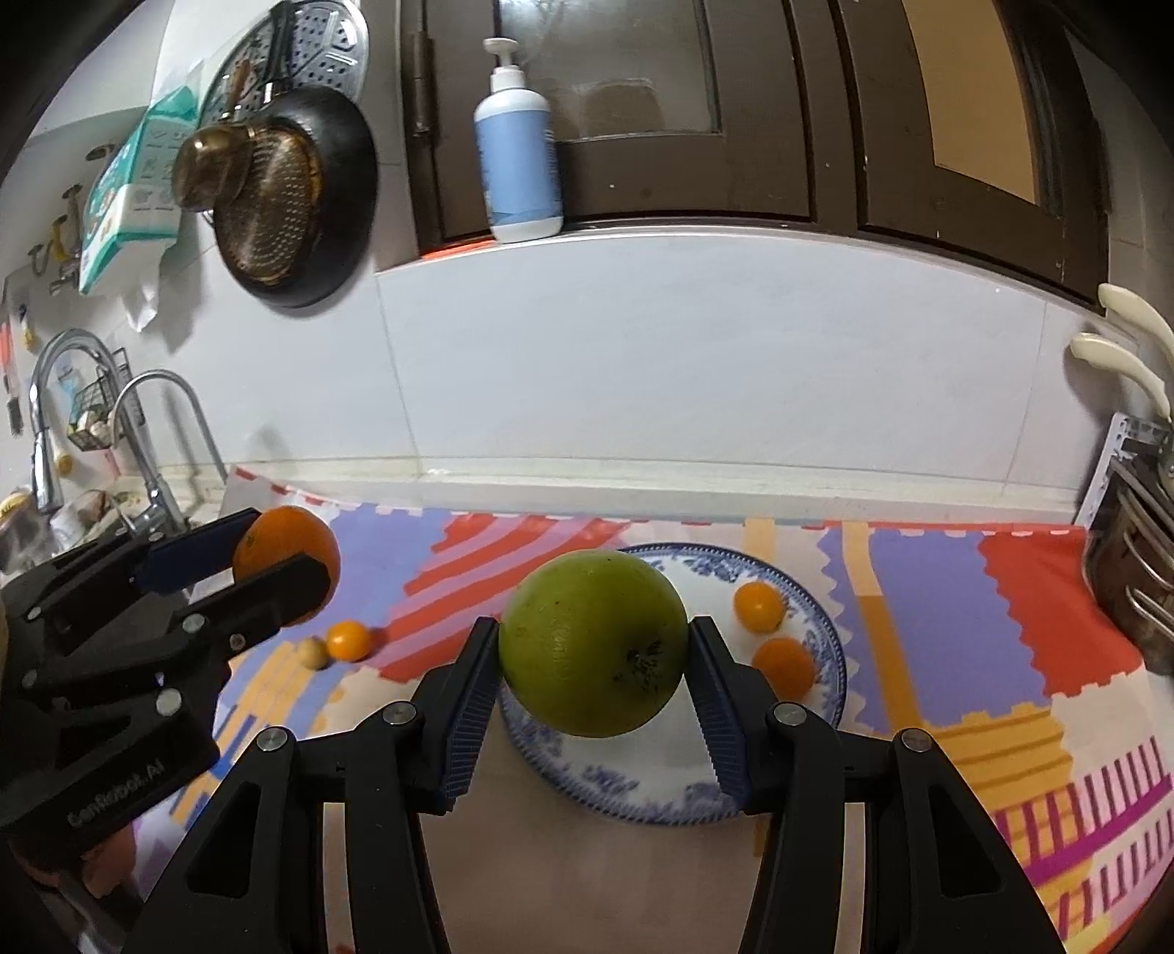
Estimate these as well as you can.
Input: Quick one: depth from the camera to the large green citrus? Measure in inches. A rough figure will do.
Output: 4 inches.
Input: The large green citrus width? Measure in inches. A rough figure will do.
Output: 2 inches.
